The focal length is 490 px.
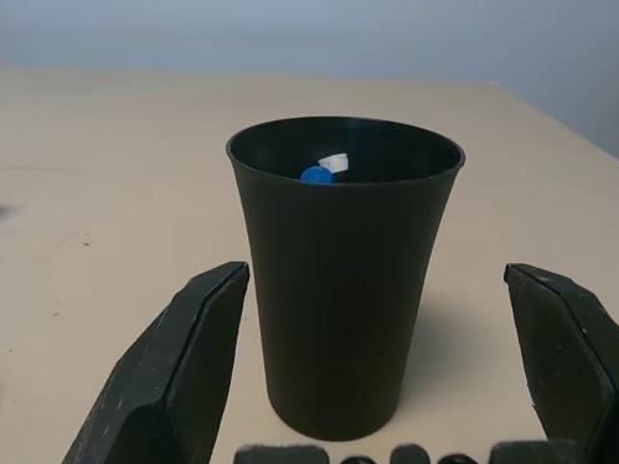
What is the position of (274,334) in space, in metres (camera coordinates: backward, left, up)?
(-0.184, 0.013, -0.038)

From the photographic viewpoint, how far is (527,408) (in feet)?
0.701

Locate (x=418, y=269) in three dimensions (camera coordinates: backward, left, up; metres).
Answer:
(-0.176, -0.040, -0.014)

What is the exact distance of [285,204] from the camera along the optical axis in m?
0.145

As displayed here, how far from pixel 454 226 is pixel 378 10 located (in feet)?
3.730

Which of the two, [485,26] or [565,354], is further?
[485,26]

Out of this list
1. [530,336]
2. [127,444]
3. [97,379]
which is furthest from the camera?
[97,379]

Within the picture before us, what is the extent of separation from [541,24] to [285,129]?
141.6 centimetres

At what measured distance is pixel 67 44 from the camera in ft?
4.718

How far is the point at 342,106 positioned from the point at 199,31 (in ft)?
2.662

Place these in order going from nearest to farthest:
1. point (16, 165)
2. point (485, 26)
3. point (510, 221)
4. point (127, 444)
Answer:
point (127, 444), point (510, 221), point (16, 165), point (485, 26)

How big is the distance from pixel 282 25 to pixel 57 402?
1.333 metres

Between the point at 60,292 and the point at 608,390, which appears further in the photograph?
the point at 60,292

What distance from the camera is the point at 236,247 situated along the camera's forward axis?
1.129 feet

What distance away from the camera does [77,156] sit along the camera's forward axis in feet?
1.705

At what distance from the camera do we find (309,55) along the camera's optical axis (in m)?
1.410

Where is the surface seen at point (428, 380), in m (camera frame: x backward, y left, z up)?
(-0.230, -0.057, -0.070)

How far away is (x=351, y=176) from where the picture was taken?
0.688 feet

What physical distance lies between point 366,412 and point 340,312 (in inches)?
2.17

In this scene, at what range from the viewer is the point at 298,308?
0.551ft

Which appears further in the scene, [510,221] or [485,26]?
[485,26]

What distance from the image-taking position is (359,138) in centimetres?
20.8

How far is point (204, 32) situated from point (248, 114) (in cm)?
83.0
